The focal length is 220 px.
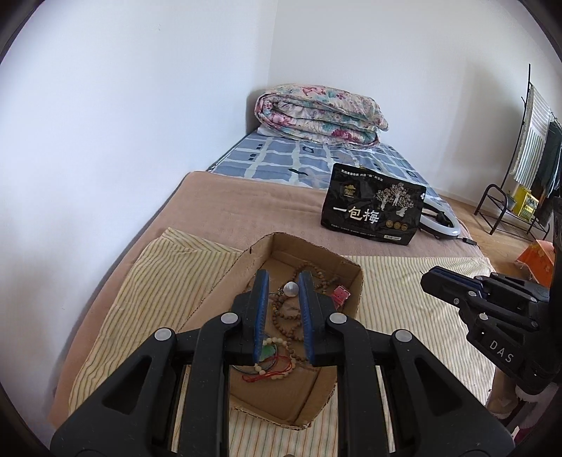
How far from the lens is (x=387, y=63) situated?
1.14 metres

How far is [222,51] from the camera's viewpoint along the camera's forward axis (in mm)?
559

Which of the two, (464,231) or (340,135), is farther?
(340,135)

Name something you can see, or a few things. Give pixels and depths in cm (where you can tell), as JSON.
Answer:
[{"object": "striped cloth", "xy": [169, 281], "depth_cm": 31.4}, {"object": "cream-and-green bracelet", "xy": [270, 346]}, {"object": "open box", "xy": [302, 248], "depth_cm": 35.6}, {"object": "pearl stud", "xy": [292, 288]}, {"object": "folded floral quilt", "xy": [316, 116], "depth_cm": 105.9}, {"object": "wooden bead strand", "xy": [285, 316]}]

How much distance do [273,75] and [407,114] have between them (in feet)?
3.52

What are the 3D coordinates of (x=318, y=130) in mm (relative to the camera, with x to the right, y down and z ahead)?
(198, -494, 1092)

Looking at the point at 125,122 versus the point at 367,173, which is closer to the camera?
the point at 125,122

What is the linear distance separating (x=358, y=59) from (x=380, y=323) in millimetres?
1640

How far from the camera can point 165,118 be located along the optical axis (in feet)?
1.36

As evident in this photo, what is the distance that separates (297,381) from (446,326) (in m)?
0.30

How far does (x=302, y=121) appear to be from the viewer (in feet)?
3.52

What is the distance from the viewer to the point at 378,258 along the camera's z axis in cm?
42.1

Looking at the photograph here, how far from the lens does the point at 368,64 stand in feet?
3.85

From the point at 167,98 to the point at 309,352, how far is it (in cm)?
54.2

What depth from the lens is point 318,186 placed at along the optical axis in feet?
2.23

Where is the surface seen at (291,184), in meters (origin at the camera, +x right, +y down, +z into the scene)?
(0.029, -0.115, 0.666)

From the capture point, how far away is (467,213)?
146.1cm

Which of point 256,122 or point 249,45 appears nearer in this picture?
point 249,45
